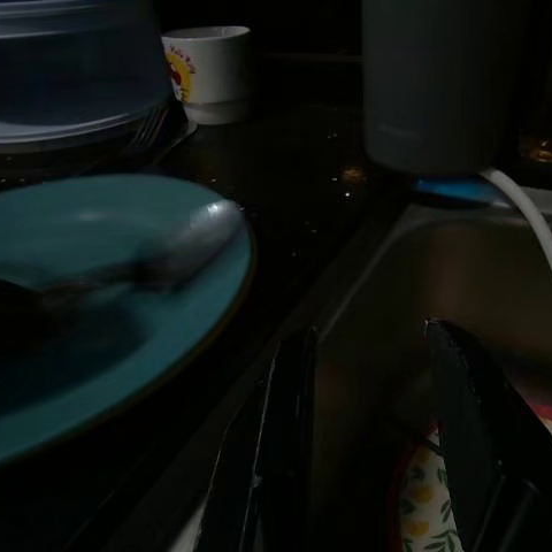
> check: width of the cup < 100 mm?
yep
> Quick one: depth of the cup?
431 mm
